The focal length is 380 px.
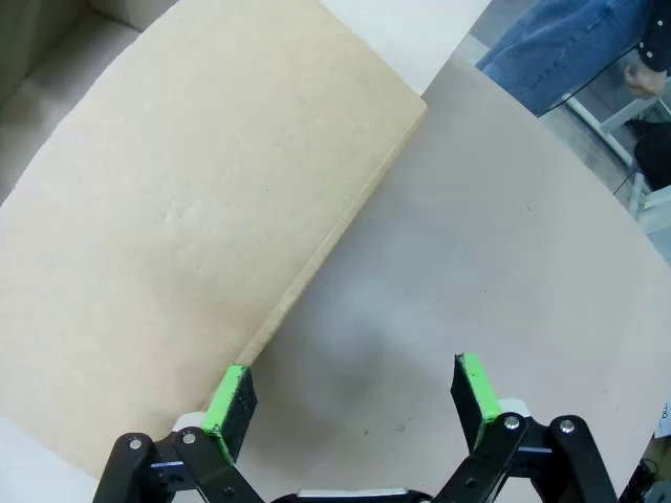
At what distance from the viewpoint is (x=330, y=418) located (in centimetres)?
25.0

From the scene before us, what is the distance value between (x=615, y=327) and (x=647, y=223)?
1471 millimetres

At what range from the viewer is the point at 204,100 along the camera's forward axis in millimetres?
134

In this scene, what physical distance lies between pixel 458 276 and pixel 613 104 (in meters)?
2.024

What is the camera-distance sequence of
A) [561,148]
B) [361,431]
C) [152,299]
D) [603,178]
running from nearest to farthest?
[152,299], [361,431], [561,148], [603,178]

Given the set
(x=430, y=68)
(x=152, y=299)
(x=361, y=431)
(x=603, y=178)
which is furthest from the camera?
(x=603, y=178)

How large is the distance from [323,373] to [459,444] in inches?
4.81

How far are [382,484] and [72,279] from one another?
0.800 feet

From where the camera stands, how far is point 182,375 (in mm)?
137

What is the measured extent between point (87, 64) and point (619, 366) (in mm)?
581

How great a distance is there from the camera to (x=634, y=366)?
0.954 feet

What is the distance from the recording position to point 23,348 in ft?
0.359

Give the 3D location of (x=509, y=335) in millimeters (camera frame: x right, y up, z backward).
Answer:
(138, -61, -276)

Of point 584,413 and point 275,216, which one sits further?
point 584,413

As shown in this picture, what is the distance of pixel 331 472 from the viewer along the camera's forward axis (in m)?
0.243

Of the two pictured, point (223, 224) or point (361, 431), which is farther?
point (361, 431)

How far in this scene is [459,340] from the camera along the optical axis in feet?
0.887

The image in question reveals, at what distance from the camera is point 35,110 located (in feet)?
0.816

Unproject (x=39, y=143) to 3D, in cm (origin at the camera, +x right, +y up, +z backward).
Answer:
(-25.7, 10.1, -24.5)

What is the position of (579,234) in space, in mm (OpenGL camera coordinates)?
(226, 23, -301)

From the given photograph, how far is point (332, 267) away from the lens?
26.6cm

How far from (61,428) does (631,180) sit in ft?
6.759

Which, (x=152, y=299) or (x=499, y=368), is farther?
(x=499, y=368)
